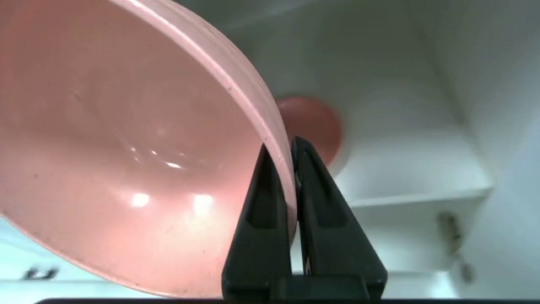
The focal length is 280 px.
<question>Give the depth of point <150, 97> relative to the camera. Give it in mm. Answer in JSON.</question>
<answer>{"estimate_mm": 131}</answer>
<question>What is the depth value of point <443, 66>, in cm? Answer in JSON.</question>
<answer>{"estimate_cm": 35.3}</answer>
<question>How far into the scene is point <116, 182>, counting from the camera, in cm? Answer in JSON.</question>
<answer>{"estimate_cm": 14.3}</answer>
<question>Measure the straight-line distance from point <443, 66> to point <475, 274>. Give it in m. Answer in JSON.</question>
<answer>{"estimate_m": 0.288}</answer>
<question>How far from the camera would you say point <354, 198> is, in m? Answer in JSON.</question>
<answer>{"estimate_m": 0.302}</answer>
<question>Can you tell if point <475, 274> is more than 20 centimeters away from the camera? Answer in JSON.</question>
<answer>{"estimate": true}</answer>
